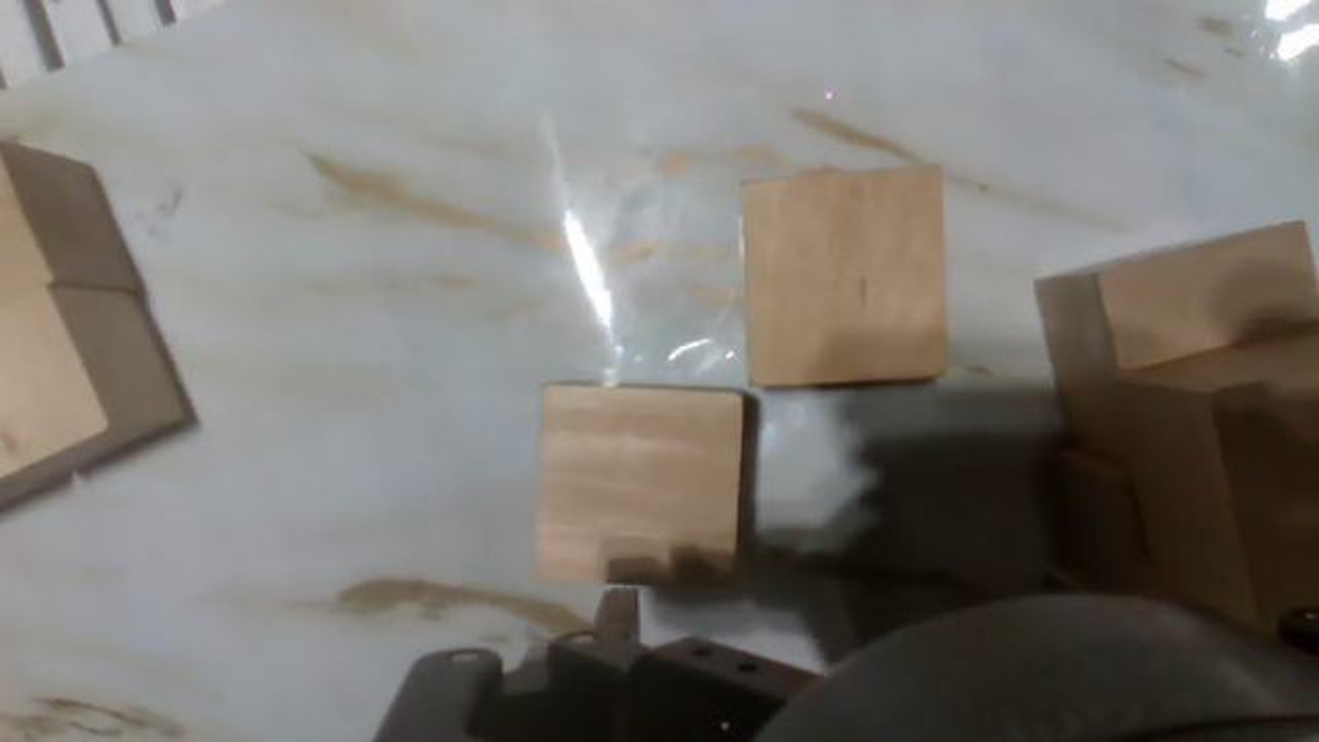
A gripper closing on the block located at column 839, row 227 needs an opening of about 0.06 m.
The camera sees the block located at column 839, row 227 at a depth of 0.27 m.
